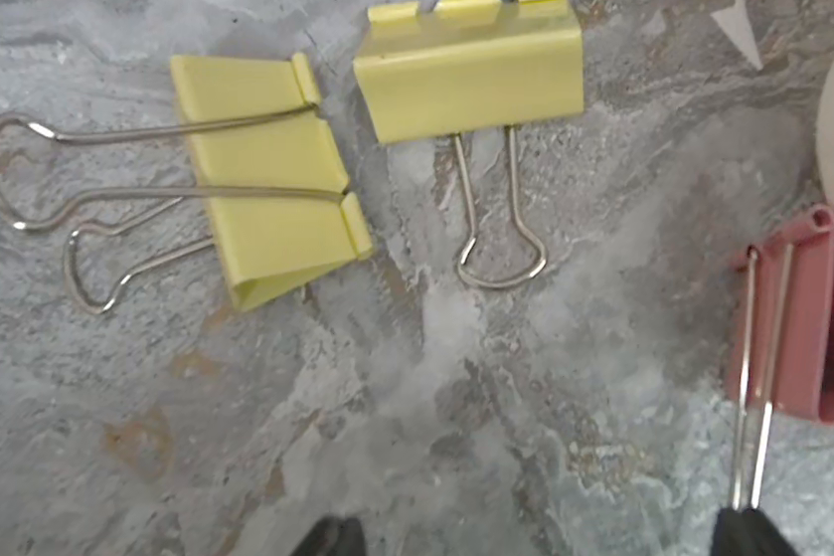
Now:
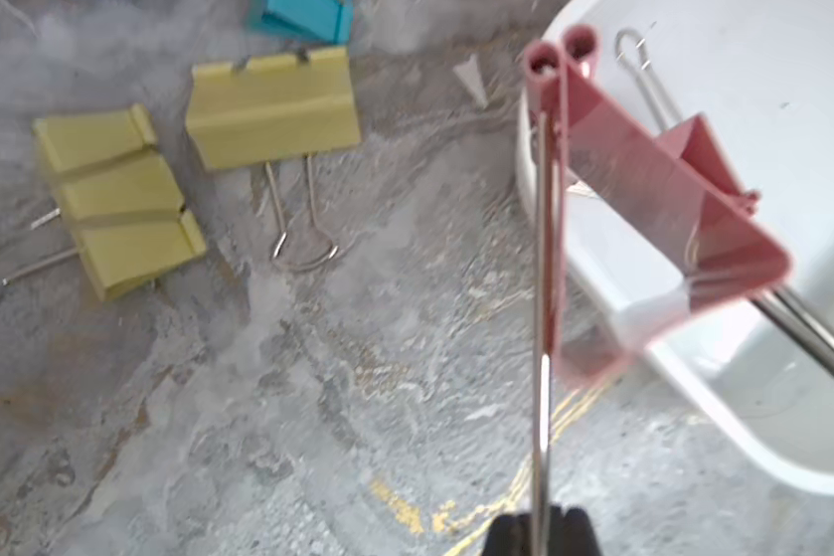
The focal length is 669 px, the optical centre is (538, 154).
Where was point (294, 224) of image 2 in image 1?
[489, 222]
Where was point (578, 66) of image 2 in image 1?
moved
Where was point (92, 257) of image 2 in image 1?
[223, 240]
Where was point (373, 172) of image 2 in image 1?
[598, 156]
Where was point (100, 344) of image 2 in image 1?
[233, 370]
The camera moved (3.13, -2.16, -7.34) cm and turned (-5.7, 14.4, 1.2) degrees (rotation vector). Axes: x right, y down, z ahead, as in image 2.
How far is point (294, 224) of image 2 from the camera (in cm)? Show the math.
Match in image 1: (489, 222)
Lens distortion: small
Without the rotation = (489, 222) rotated by (5.7, -14.4, -1.2) degrees = (314, 160)
Disparity in y = 160 − 224 = -64 px
Pixels from centre = 160 − 154 = 6 px
Depth = (focal length × move down − pixels from centre × move ahead) / disparity = (669 × (-2.16) − 6 × (-7.34)) / (-64) = (-1445.04 − (-44.04)) / (-64) = -1401 / (-64) = 21.9 cm
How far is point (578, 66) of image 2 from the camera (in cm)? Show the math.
Match in image 1: it moved, so can't triangulate
Estimated depth ≈ 9.2 cm
